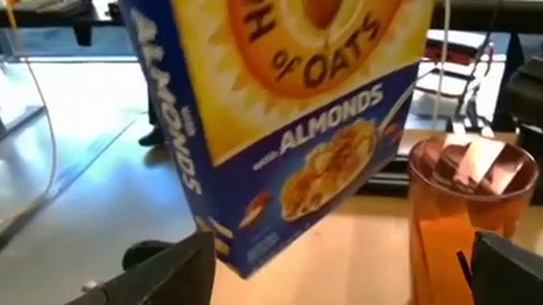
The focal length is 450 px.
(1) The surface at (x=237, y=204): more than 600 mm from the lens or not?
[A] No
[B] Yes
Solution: A
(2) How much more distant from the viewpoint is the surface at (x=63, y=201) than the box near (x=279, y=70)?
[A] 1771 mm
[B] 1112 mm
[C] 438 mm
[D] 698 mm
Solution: A
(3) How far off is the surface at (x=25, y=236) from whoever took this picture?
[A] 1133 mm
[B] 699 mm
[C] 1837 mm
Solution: C
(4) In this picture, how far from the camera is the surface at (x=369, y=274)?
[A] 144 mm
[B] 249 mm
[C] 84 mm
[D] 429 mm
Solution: D
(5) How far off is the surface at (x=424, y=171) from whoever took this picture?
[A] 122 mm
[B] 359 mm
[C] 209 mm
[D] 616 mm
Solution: B
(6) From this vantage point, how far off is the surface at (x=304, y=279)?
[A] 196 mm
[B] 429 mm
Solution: B
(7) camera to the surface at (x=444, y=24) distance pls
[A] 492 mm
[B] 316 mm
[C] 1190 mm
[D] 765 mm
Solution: D
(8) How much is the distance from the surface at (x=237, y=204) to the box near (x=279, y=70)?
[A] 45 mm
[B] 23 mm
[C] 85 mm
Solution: C
